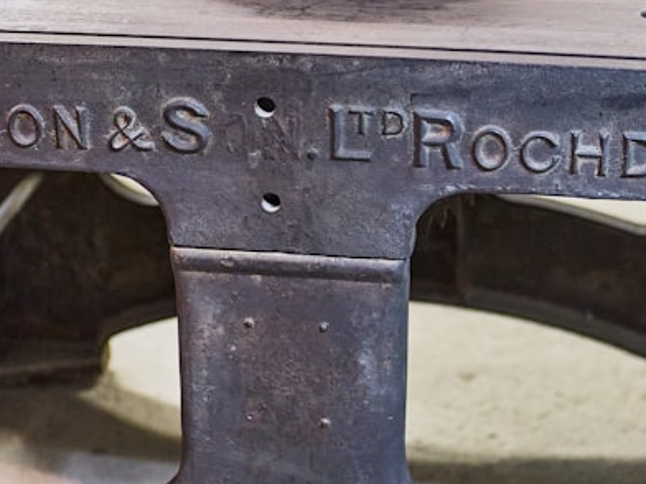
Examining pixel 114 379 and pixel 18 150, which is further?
pixel 114 379

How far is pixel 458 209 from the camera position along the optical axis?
2.29m

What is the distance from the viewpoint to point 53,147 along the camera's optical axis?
148 cm

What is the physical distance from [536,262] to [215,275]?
947mm

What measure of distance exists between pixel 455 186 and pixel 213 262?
25 cm

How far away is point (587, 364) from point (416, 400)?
318 mm

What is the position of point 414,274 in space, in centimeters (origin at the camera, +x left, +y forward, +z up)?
(-14, 240, -5)

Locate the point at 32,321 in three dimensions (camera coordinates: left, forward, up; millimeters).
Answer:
(465, 2549, -127)

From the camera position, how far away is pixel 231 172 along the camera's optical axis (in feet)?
4.83

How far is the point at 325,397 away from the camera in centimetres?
157

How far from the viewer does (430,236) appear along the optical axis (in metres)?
2.37

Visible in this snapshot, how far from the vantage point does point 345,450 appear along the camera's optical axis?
1589mm

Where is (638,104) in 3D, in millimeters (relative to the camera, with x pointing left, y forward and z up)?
(-276, 1381, 120)

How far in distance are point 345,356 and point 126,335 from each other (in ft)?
4.20

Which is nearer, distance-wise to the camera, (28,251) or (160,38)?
(160,38)

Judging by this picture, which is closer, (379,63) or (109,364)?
(379,63)

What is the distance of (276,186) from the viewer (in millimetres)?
1471

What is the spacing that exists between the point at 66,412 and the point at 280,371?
101 cm

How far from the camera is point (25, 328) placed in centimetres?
256

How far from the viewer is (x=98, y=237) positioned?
8.04ft

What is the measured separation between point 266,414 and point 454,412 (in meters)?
0.98
